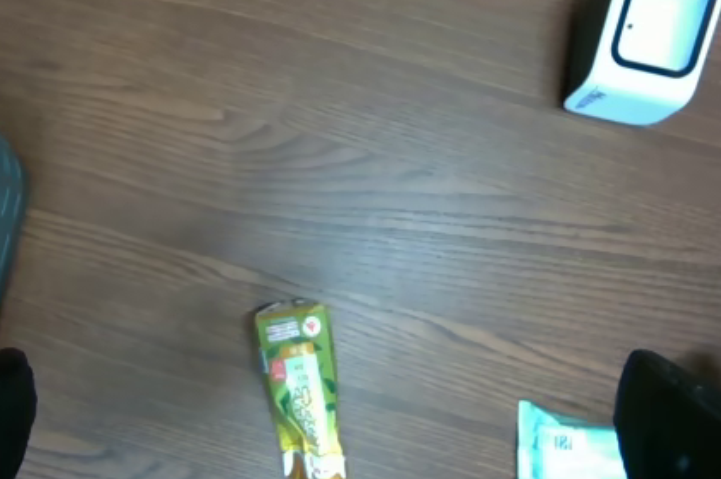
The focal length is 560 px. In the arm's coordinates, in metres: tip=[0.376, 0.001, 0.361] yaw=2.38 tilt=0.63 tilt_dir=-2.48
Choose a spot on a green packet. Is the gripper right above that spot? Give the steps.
Green packet: pixel (291, 320)
Where the gripper would land: (266, 301)
Gap right in the image ≈ 0.019 m
Gap up in the image ≈ -0.012 m
Image right, in the arm's axes = (cos(yaw), sin(yaw)) = (cos(2.38), sin(2.38)) = (-0.724, 0.690)
Image up, in the arm's axes = (-sin(yaw), cos(yaw)) = (-0.690, -0.724)
Move = gap right × image right + gap up × image up = 0.019 × (-0.724, 0.690) + (-0.012) × (-0.690, -0.724) = (-0.005, 0.022) m
Target = tip + move = (0.376, 0.001) + (-0.005, 0.022) = (0.371, 0.023) m
Distance to move = √((-0.005)² + 0.022²) = 0.023 m
Lined up (within 0.02 m)? 0.023 ≥ 0.02, so no
